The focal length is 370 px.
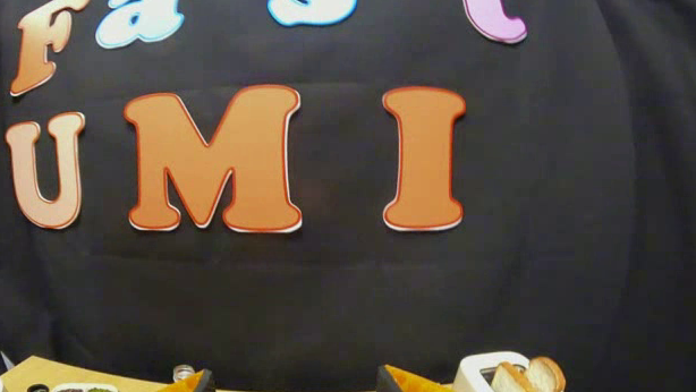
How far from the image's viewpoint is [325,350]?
2.379 feet

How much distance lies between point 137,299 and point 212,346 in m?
0.214

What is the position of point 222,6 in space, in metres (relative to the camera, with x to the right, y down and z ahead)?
(-0.248, -0.473, 0.651)

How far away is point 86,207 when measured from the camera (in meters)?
0.672

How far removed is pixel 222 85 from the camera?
66.2 centimetres

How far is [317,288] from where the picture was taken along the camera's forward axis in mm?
711

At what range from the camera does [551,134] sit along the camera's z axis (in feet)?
2.392

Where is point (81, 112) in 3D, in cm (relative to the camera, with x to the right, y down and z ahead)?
(-60.1, -23.3, 64.8)

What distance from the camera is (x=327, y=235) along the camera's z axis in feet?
2.308

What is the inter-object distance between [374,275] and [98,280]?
64.4 cm

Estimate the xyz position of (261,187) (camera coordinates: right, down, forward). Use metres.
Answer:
(-0.166, -0.019, 0.682)

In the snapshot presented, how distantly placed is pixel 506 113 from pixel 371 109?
0.300m

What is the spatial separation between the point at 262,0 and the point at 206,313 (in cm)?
78.3

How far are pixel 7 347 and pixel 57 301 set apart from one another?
52.9cm

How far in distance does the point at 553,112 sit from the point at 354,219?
1.793 ft

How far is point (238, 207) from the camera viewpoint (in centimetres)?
68.4

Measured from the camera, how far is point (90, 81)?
0.642 m

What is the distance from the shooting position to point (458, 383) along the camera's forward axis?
20.26 inches
